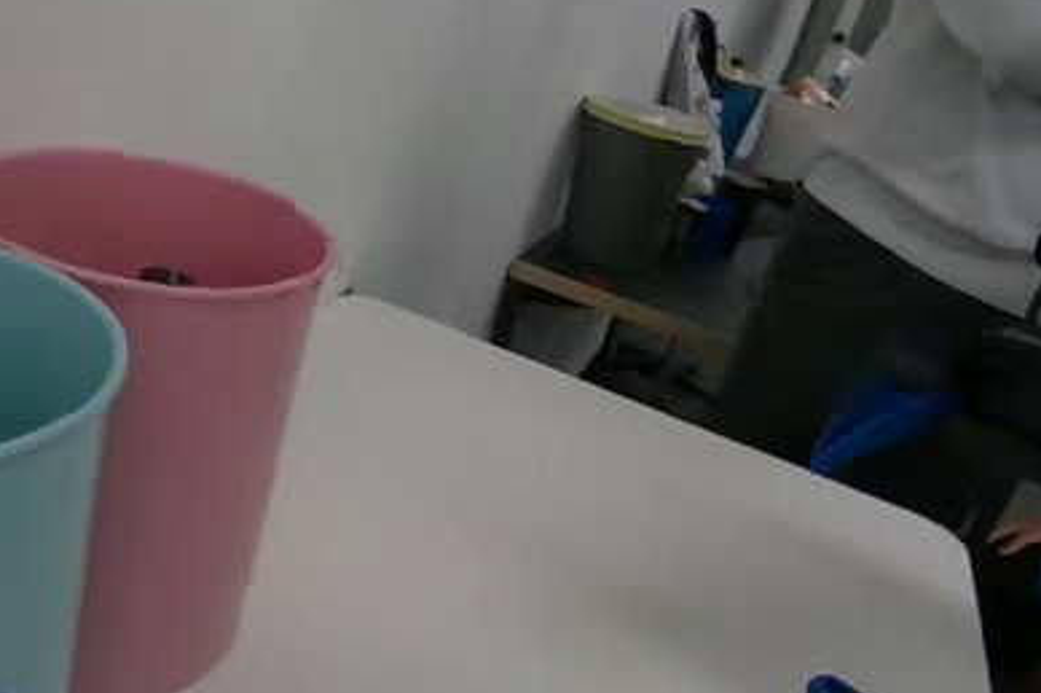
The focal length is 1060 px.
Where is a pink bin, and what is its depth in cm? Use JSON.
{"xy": [194, 447], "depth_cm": 44.2}
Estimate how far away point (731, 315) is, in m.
1.634
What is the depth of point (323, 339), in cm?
91.7
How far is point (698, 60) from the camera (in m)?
2.308
